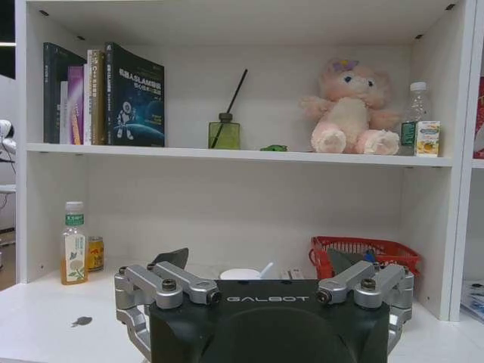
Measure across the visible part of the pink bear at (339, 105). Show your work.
True size: about 21.6 cm
Opposite edges: (300, 105), (382, 107)
Size in pixels = sqrt((382 - 300)^2 + (107 - 105)^2) = 82 px
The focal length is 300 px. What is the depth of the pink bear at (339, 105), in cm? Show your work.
Depth = focal length * true size / size in pixels = 300 * 21.6 / 82 = 79.0 cm
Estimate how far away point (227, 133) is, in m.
0.856
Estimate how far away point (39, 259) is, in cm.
76.3
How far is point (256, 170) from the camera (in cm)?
89.0
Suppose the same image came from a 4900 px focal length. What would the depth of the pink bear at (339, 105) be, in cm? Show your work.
Depth = focal length * true size / size in pixels = 4900 * 21.6 / 82 = 1290.7 cm
